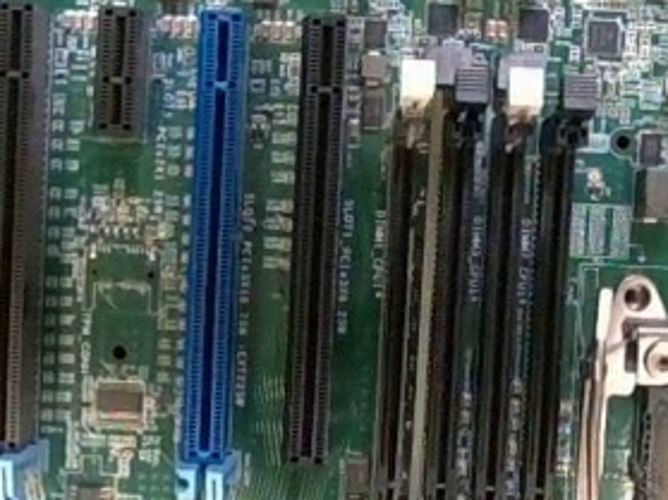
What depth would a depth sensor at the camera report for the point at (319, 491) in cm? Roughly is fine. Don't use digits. twenty centimetres
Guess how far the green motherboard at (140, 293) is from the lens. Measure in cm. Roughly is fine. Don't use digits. twenty centimetres
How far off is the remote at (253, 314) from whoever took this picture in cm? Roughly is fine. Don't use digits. not found
